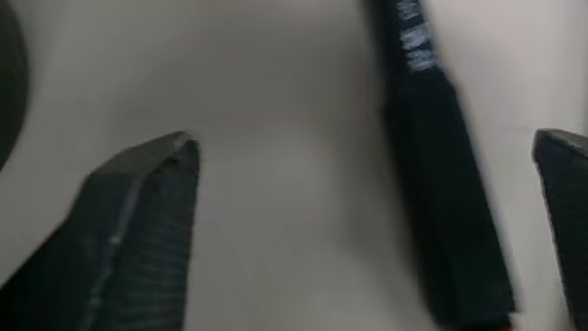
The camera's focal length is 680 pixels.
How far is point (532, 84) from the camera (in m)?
0.129
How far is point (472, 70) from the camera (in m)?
0.128
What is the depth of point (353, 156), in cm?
12.1
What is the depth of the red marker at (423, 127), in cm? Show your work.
True size: about 1.4 cm
Edge pixels: (386, 137), (463, 117)
Size in pixels = sqrt((463 - 386)^2 + (137 - 117)^2) = 80 px
Depth = focal length * true size / size in pixels = 680 * 1.4 / 80 = 11.9 cm
